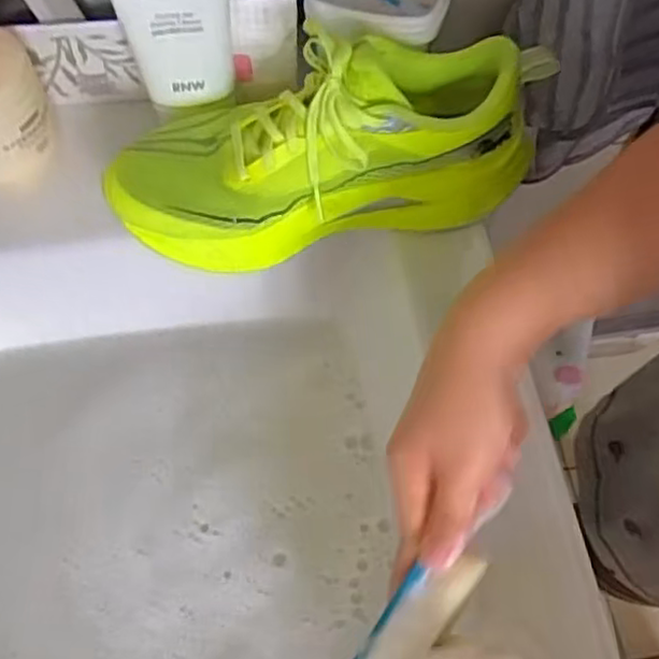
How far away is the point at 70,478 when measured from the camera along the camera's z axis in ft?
1.636

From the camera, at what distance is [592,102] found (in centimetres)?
58.7

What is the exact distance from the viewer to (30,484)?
491 mm

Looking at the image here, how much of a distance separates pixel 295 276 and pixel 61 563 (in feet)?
0.808

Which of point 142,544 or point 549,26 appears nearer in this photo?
point 142,544

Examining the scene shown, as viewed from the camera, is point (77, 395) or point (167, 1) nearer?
point (167, 1)

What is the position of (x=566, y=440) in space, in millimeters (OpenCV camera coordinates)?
(436, 203, 1340)

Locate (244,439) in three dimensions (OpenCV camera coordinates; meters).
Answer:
(-0.059, 0.076, 0.519)

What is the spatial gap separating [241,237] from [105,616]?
0.817ft

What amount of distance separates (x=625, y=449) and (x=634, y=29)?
36.2 cm

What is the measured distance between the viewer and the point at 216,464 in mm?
509

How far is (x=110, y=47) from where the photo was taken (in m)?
0.513

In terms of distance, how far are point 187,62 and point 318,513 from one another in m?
0.308

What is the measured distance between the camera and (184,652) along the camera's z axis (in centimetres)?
45.6

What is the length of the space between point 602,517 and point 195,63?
505 mm

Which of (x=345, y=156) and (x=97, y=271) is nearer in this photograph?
(x=345, y=156)

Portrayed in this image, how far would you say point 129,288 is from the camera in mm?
540

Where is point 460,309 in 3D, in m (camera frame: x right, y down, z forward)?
(0.063, -0.010, 0.348)

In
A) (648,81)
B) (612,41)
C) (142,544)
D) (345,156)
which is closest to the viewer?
(345,156)

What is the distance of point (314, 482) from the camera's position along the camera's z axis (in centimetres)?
50.0

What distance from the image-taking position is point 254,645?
18.00 inches

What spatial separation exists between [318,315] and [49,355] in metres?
0.195

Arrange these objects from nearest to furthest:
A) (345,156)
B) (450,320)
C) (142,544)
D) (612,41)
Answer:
1. (450,320)
2. (345,156)
3. (142,544)
4. (612,41)
